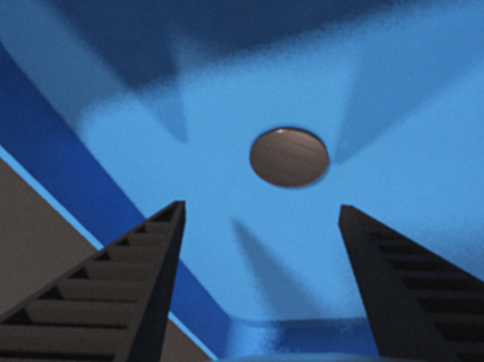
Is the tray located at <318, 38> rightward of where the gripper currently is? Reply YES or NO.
YES

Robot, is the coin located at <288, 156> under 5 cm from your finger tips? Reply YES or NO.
YES

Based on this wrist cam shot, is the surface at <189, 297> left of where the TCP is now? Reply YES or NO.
YES

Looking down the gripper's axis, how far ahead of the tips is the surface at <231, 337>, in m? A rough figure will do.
roughly 0.04 m

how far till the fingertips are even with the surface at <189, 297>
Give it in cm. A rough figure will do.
roughly 3 cm

